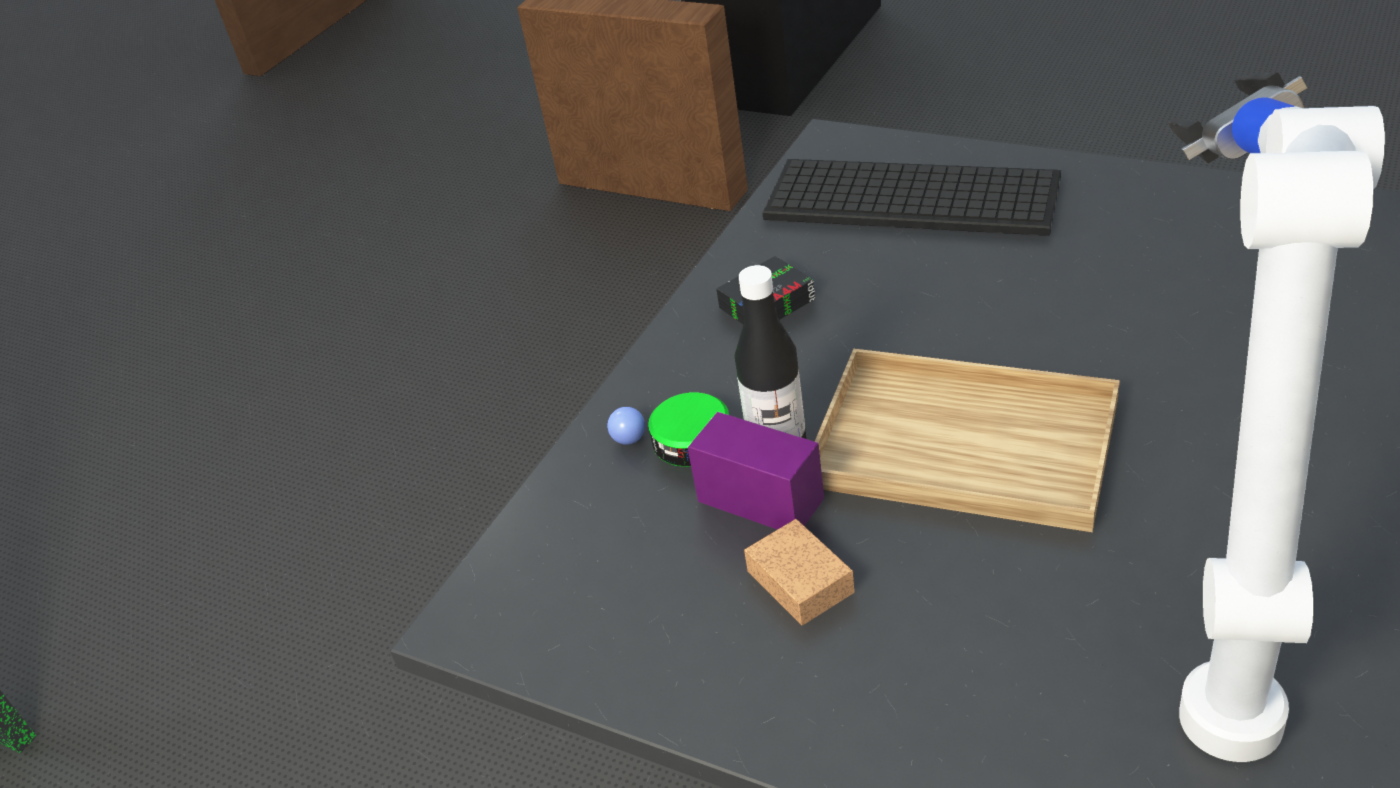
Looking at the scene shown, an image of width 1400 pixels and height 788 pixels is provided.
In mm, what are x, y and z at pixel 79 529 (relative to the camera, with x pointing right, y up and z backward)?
(-1227, -268, -2612)

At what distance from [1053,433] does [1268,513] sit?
1.406 ft

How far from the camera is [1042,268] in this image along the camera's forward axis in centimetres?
154.1

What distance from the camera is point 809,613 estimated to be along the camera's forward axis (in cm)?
118.7

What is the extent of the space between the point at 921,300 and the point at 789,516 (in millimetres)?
389

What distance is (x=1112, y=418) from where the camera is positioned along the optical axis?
4.281ft

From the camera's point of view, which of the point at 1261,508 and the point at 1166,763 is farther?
the point at 1166,763

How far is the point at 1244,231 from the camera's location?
0.846 m

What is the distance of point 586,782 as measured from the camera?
2.014 m

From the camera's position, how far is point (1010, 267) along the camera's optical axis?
1.551m

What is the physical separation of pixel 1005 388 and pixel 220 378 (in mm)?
2073

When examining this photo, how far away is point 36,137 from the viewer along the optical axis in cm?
399.1

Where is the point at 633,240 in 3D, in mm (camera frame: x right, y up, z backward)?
(-157, 363, -3125)

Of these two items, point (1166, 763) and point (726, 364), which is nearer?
point (1166, 763)

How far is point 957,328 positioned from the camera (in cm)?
147.9

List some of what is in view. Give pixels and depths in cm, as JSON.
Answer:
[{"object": "bottle", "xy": [767, 359], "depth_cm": 124.5}, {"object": "block", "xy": [756, 471], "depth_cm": 124.3}]

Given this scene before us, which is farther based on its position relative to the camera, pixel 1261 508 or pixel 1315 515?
pixel 1315 515

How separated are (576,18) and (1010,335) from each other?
183.8 centimetres
